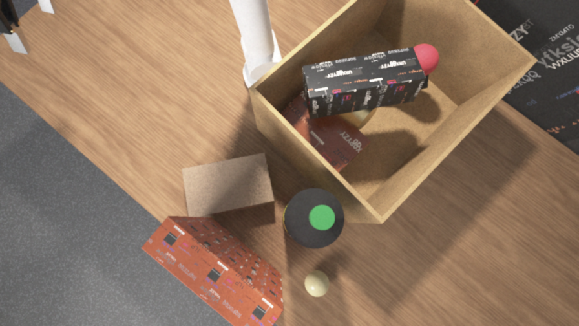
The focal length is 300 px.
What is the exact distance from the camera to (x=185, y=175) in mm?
611

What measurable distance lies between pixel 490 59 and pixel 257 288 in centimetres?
59.1

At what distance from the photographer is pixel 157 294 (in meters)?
1.280

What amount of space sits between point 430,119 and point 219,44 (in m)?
0.545

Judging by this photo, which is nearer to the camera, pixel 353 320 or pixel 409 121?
pixel 353 320

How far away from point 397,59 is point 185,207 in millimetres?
518

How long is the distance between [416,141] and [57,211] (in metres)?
1.486

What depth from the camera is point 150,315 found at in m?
1.264

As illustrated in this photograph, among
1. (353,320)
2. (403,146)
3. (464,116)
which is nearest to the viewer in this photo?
(464,116)

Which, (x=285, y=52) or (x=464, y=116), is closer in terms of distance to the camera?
(x=464, y=116)

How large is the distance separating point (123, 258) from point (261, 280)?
111.4cm

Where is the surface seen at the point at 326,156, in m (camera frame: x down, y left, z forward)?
(-0.013, -0.078, 0.631)

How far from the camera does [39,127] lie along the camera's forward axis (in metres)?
1.393

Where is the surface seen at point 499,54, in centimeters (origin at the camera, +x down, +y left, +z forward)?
(-20.0, -39.0, 55.7)

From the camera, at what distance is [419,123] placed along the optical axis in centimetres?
72.0

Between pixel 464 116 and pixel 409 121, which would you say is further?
pixel 409 121

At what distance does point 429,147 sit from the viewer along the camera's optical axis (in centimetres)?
60.6

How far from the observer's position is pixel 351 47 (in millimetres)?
750

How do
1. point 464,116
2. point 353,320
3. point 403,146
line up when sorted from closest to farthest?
point 464,116 → point 353,320 → point 403,146

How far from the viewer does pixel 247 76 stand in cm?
69.1

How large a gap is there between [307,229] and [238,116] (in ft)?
1.299

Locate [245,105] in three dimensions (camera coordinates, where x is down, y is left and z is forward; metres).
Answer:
(-0.136, 0.104, 0.714)

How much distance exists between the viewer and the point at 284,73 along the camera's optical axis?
53.6 cm
